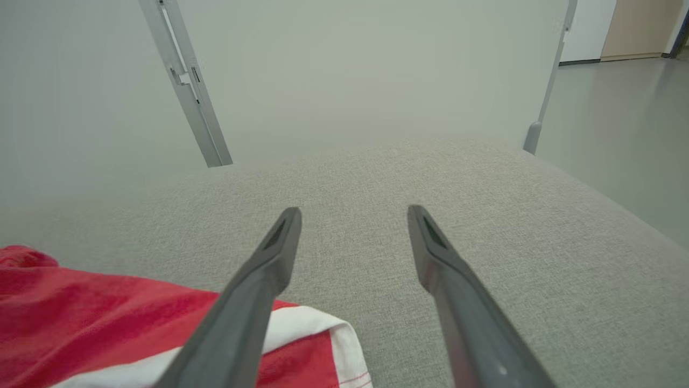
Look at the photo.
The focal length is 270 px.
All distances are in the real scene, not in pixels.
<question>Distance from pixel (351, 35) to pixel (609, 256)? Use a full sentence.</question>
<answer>The Euclidean distance from pixel (609, 256) to pixel (351, 35) measures 64.4 cm.</answer>
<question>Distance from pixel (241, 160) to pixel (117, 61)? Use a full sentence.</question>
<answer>The Euclidean distance from pixel (117, 61) to pixel (241, 160) measures 36.4 cm.</answer>
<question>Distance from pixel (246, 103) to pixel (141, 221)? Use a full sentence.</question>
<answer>The Euclidean distance from pixel (141, 221) to pixel (246, 103) measures 45.8 cm.</answer>
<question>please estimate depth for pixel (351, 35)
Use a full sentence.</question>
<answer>The scene depth at pixel (351, 35) is 64.4 cm.</answer>
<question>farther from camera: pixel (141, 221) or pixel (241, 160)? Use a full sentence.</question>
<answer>Ranking pixel (141, 221) and pixel (241, 160) by depth, the farther comes out as pixel (241, 160).</answer>
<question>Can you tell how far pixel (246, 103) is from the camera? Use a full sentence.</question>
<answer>The estimated depth of pixel (246, 103) from the camera is 69.6 cm.</answer>
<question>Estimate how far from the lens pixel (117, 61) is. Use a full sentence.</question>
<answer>Measured from the camera, pixel (117, 61) is 60.2 cm away.</answer>
